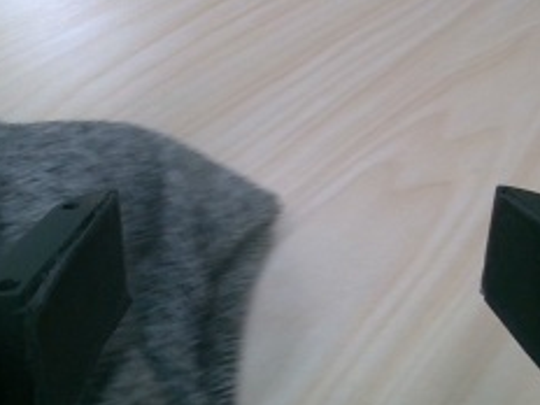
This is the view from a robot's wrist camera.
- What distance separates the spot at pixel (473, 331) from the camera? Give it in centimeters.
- 16.7 cm, roughly.
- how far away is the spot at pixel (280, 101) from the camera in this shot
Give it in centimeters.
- 20.8 cm from the camera.
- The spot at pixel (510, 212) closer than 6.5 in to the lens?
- Yes.
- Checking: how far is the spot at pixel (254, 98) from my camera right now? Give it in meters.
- That's 0.207 m.
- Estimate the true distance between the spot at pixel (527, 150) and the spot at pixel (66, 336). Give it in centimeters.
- I'd say 19.6 cm.
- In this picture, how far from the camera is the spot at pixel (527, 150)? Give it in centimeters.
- 21.0 cm from the camera.
